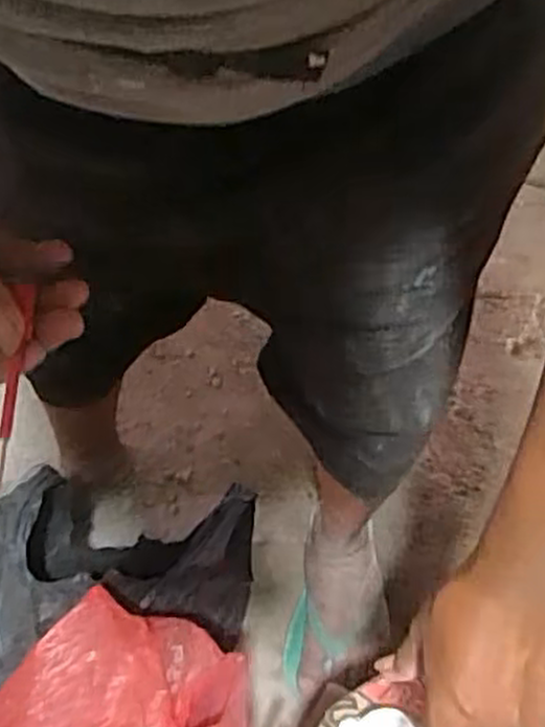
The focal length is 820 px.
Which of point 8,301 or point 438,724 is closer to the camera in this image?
point 8,301

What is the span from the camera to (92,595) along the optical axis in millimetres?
741

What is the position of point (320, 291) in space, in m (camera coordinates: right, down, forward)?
(0.033, -0.051, 0.592)

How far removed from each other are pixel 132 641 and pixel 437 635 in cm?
32.8

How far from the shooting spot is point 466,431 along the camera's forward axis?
3.923 feet

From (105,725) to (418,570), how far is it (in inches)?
22.00

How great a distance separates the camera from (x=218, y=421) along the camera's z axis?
119.4 centimetres

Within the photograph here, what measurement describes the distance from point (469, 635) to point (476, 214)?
0.264 m

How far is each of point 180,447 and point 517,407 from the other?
0.500 m

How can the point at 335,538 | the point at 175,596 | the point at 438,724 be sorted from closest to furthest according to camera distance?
1. the point at 438,724
2. the point at 175,596
3. the point at 335,538

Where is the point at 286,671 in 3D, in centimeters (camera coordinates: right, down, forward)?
(1.5, 38.0, 100.5)

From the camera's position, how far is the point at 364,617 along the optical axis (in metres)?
1.012

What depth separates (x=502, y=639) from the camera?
17.85 inches

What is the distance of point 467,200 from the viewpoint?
0.536 m

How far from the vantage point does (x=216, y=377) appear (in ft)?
4.068

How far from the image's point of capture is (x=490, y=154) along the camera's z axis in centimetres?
51.6

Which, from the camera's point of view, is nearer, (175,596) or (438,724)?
(438,724)

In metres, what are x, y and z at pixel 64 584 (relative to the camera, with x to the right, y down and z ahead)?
(-0.203, 0.215, 0.777)

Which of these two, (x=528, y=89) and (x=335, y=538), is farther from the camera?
(x=335, y=538)

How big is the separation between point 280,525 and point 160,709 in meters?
0.477

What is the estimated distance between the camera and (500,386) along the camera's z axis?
49.75 inches

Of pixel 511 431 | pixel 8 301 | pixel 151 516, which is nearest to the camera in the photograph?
pixel 8 301

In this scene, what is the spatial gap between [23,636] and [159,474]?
0.404 meters
